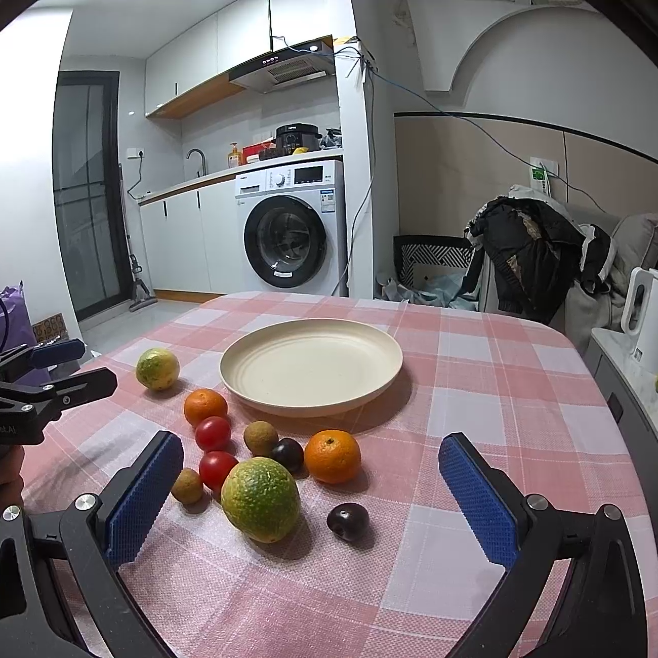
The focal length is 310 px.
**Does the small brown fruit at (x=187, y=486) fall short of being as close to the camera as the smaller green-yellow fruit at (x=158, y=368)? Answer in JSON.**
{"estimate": "no"}

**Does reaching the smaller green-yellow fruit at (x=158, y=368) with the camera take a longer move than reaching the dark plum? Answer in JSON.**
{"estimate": "yes"}

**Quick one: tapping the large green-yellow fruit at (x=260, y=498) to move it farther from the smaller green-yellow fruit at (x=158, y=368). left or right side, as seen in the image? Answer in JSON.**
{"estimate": "left"}

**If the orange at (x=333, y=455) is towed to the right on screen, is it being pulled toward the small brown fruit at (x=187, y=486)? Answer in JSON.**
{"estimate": "no"}

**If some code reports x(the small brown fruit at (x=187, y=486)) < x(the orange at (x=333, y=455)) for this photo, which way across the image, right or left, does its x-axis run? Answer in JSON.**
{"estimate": "right"}

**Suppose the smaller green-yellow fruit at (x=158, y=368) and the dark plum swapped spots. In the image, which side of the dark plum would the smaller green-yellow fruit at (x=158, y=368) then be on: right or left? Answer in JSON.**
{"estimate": "right"}

